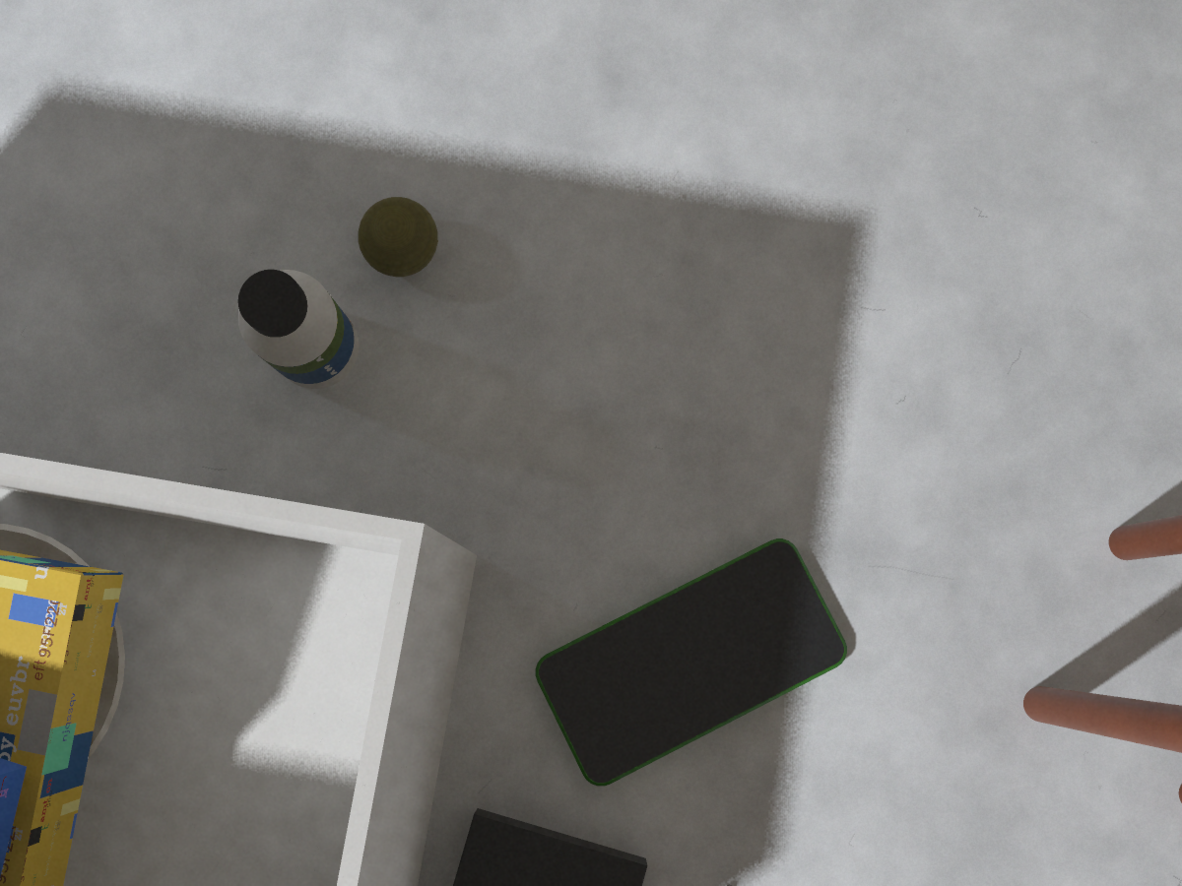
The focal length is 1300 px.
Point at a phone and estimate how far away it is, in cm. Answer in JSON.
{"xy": [690, 662], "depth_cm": 68.1}
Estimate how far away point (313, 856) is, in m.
0.67
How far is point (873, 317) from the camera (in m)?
0.71
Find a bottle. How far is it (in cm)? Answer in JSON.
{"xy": [296, 328], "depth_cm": 62.1}
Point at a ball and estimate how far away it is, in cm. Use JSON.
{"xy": [398, 236], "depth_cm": 67.8}
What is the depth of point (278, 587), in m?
0.69
